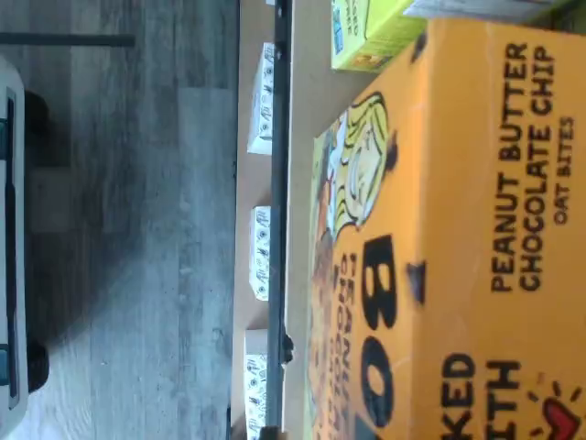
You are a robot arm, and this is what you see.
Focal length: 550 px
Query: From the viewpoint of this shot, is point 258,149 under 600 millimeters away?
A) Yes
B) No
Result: B
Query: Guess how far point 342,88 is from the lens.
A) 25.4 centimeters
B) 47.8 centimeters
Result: A
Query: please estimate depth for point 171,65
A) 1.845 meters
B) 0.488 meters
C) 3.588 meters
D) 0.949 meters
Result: D
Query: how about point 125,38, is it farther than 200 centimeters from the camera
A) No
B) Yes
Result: A
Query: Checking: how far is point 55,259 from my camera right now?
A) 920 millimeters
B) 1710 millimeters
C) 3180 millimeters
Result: A
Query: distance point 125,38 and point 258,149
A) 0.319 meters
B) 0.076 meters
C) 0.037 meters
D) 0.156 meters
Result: A
